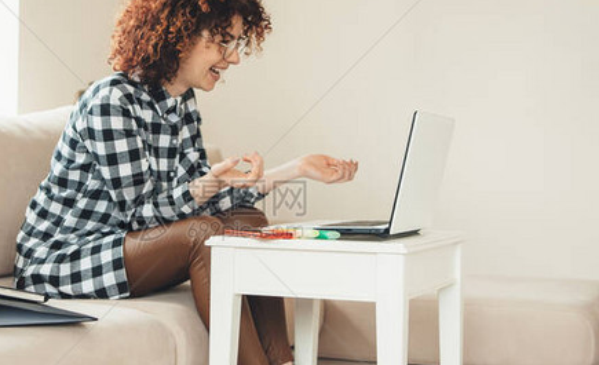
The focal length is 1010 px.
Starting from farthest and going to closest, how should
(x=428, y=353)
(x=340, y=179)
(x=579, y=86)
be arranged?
(x=579, y=86) → (x=428, y=353) → (x=340, y=179)

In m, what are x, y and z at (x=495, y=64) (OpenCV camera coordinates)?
(0.75, -0.46, 4.01)

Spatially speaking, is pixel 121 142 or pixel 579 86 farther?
pixel 579 86

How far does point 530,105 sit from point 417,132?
2.23m

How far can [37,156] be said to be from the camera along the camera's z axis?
8.28 ft

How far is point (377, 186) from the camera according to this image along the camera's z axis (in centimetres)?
419

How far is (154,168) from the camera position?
2.23 m

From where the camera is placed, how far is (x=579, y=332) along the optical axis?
97.5 inches

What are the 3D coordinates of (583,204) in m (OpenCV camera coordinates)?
(1.06, 0.08, 3.91)

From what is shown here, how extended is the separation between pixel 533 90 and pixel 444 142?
197 cm

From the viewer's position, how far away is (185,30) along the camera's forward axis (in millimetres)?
2266

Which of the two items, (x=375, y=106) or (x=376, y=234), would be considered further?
(x=375, y=106)

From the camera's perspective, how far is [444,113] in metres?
4.04

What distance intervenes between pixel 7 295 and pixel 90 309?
0.22 m

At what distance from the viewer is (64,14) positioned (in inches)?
133

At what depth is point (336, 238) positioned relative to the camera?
1.84 m

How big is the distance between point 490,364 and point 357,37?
1.97 metres

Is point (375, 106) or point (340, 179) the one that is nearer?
point (340, 179)

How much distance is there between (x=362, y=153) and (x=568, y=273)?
3.03 feet

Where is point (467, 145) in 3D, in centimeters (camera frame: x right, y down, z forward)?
(65, -14, 405)

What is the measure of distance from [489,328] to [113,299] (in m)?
0.97

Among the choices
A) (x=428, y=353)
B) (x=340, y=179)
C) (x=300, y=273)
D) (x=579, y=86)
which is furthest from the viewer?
(x=579, y=86)

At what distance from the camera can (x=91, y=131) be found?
2128 mm
